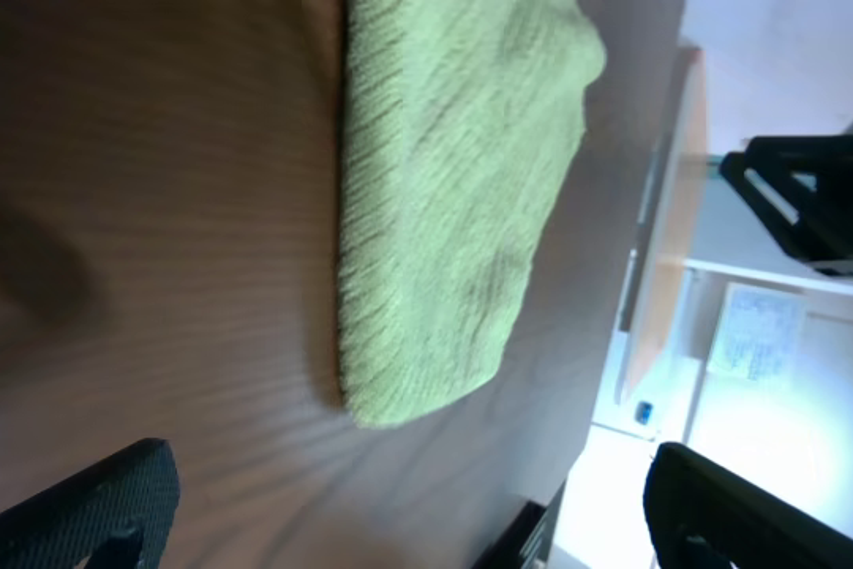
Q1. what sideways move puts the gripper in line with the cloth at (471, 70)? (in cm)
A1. Looks like 2.9 cm right.

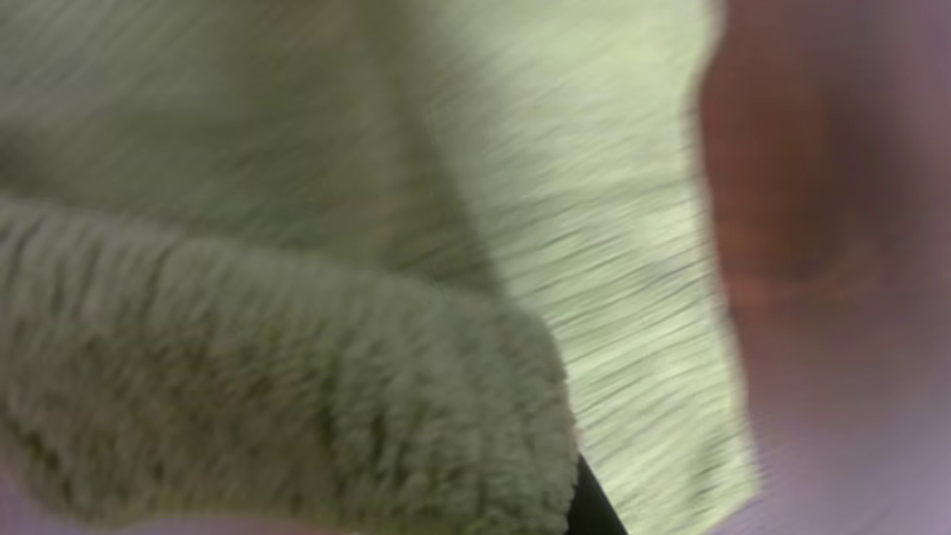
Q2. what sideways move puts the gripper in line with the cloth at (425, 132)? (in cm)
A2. Looks like 3.5 cm left.

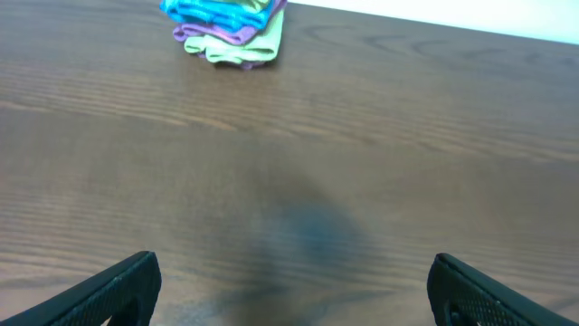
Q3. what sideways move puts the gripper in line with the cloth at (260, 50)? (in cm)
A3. Looks like 4.3 cm left.

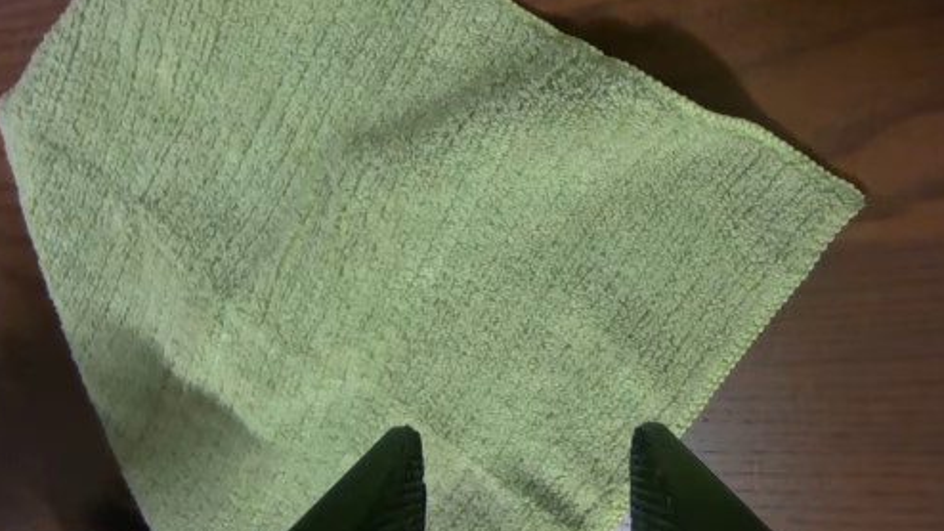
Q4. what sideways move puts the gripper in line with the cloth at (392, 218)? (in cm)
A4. Looks like 4.6 cm left.

